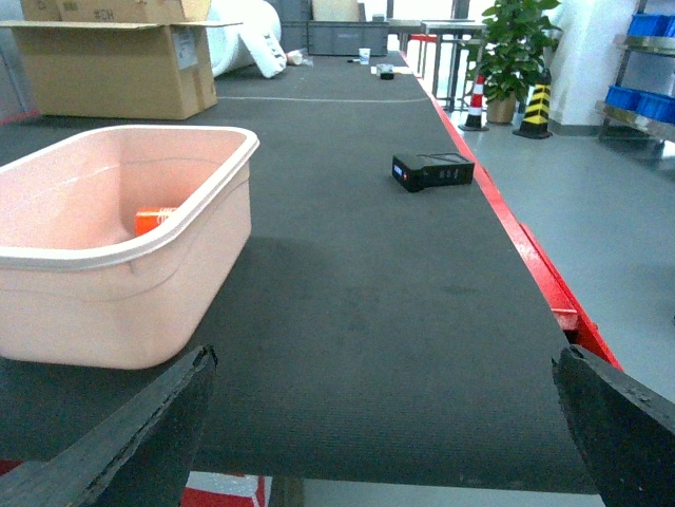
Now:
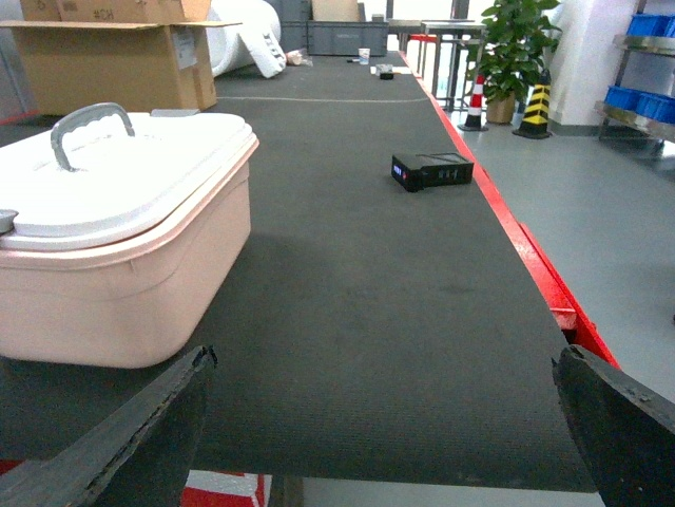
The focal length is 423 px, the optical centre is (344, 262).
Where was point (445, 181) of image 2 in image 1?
[446, 181]
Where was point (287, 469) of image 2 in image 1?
[288, 470]
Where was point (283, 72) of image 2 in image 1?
[283, 72]
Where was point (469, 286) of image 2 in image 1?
[471, 287]
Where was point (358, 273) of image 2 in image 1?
[358, 273]
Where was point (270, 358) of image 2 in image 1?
[271, 359]
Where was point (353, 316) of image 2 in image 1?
[354, 317]
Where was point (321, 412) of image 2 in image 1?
[322, 413]
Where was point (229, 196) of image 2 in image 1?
[229, 197]
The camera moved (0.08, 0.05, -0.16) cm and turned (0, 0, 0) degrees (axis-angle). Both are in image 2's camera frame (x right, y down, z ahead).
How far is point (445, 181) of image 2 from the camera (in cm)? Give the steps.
In image 1: (446, 181)
Lens distortion: small
Without the rotation = (446, 181) rotated by (0, 0, 0) degrees = (446, 181)
Shift in x = 446 − 445 = 1 px, too small to triangulate
Estimated depth ≈ 78.6 cm
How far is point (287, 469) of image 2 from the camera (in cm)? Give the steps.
In image 1: (288, 470)
Lens distortion: small
Without the rotation = (288, 470) rotated by (0, 0, 0) degrees = (288, 470)
Shift in x = 288 − 287 = 1 px, too small to triangulate
Estimated depth ≈ 35.3 cm
